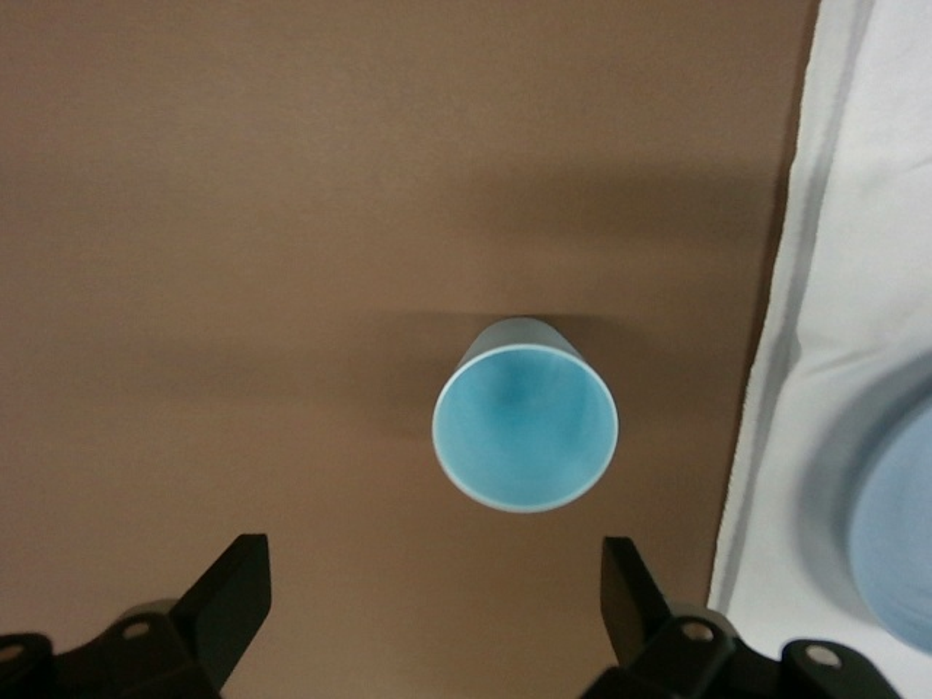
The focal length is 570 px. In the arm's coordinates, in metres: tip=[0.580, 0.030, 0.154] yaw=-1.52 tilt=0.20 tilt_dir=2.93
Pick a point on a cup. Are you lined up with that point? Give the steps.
Cup: pixel (524, 436)
Spot straight below the gripper: (458, 432)
Offset right in the image ≈ 0.032 m
Offset up in the image ≈ -0.020 m
Image right, in the arm's axes = (cos(yaw), sin(yaw)) = (cos(-1.52), sin(-1.52)) = (0.051, -0.999)
Image up, in the arm's axes = (-sin(yaw), cos(yaw)) = (0.999, 0.051)
Move = offset right * image right + offset up * image up = 0.032 * (0.051, -0.999) + (-0.020) * (0.999, 0.051) = (-0.018, -0.033) m
Goal = tip + move = (0.580, 0.030) + (-0.018, -0.033) = (0.562, -0.003) m
Length of the move = sqrt((-0.018)^2 + (-0.033)^2) = 0.038 m
Lined up (within 0.02 m)? 0.038 >= 0.02, so no
